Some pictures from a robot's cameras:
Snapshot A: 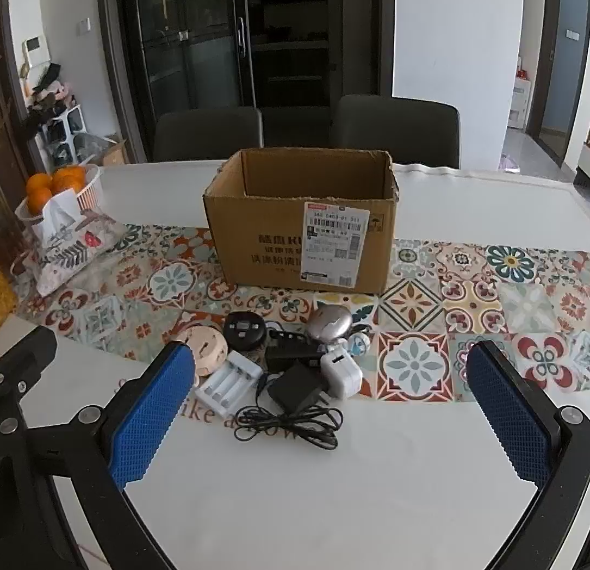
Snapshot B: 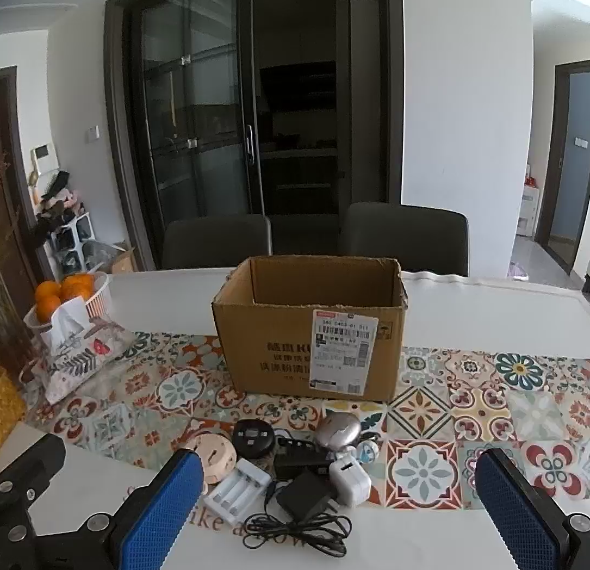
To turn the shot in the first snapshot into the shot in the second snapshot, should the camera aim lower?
No
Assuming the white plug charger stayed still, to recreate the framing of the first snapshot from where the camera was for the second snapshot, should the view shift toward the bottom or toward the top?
Toward the bottom
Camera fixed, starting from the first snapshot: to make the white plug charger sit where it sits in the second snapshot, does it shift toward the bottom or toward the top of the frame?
Toward the bottom
